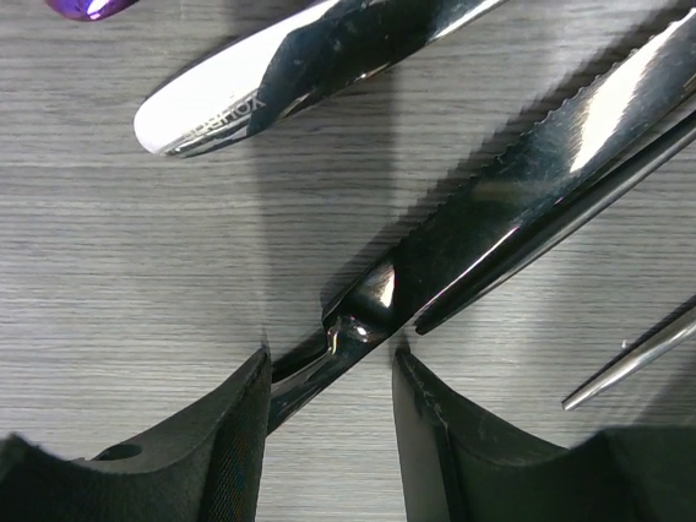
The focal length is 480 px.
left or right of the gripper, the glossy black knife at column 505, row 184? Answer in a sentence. Measured against the claw, the glossy black knife at column 505, row 184 lies right.
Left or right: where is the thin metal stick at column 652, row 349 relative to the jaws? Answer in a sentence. The lateral correction needed for the thin metal stick at column 652, row 349 is to the right.
